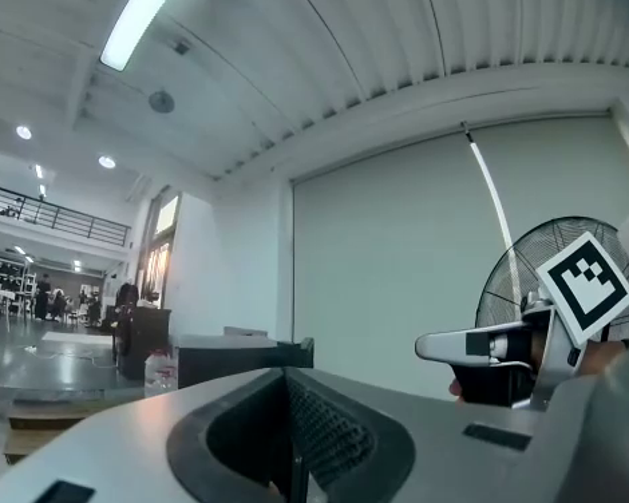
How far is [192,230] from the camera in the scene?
313.1 centimetres

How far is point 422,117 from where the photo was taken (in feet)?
5.567

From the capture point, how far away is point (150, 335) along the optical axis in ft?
6.469

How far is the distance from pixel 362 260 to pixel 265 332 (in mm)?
1143

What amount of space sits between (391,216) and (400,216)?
0.084 metres

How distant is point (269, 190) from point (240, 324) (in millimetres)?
1607

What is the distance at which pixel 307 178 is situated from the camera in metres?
2.445

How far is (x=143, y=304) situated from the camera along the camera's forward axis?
6.846ft

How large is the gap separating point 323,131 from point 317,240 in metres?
1.174

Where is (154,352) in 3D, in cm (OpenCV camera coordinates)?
(-169.0, 107.1, 159.7)

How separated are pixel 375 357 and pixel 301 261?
1.184 metres

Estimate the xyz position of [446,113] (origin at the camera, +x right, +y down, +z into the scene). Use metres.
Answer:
(1.270, -1.312, 1.604)

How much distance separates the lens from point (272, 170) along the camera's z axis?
2464mm

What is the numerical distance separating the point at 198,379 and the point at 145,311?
7.748 feet

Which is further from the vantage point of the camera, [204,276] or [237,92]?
[204,276]

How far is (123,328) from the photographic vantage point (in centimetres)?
182.6

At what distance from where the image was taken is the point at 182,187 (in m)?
2.502

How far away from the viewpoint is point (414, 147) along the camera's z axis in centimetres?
188.0

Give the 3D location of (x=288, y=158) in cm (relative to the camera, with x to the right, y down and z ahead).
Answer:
(-28.2, -109.1, 226.3)

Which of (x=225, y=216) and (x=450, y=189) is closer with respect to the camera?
(x=450, y=189)

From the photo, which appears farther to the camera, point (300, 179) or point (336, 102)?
point (300, 179)
